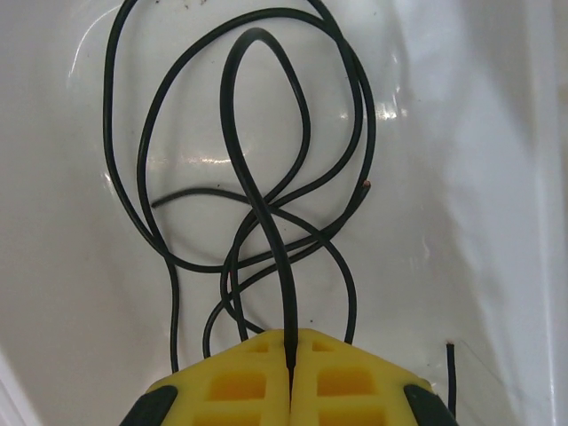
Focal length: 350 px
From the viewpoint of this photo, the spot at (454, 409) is 15.2 cm away.
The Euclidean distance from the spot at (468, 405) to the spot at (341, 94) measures 14.0 cm.
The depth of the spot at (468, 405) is 14.6 cm.
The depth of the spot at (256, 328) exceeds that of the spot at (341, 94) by 2.7 cm.
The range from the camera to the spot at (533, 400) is 10.7 cm.
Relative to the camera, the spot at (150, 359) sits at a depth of 16.1 cm.
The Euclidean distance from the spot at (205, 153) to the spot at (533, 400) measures 14.3 cm.
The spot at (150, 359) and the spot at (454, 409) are 13.9 cm apart.
